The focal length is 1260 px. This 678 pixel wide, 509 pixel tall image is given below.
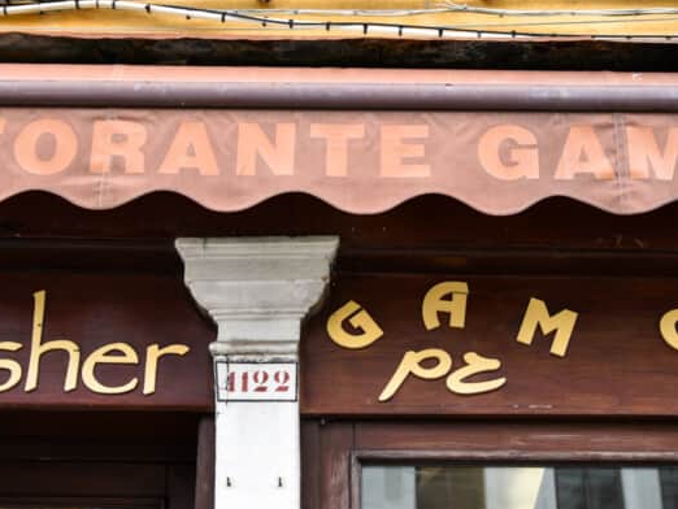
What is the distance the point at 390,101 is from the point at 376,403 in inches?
40.7

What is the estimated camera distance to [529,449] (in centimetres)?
430

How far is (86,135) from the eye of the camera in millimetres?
3959

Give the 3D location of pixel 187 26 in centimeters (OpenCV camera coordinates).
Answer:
(-59, -88, 486)

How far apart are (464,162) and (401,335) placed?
754mm

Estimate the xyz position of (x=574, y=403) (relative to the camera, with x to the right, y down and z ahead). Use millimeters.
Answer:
(799, 503, 4296)

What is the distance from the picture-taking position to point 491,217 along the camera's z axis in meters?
4.44

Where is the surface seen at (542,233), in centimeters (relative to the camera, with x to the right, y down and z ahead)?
(71, -8, 441)

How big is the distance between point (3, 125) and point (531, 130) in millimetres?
1673

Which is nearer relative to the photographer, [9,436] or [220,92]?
[220,92]

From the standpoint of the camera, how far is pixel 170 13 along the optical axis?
4838 mm

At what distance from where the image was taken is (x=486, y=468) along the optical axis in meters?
4.35

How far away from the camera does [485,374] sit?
434 cm

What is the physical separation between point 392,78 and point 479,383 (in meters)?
1.08

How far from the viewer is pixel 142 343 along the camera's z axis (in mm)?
4348

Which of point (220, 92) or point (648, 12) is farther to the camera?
point (648, 12)

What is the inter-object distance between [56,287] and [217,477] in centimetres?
92

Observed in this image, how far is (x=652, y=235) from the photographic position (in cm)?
442

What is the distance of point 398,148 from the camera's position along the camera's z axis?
3.94 m

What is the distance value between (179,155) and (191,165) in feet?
0.18

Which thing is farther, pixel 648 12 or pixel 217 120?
pixel 648 12
